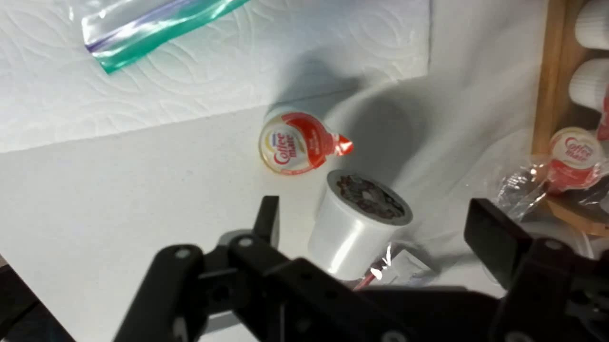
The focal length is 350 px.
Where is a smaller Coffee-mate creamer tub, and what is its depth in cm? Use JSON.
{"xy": [297, 143], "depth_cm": 16.8}
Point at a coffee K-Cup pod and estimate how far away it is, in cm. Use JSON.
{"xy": [357, 224], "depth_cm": 16.8}
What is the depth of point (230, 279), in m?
0.113
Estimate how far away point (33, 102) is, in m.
0.168
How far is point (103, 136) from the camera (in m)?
0.180
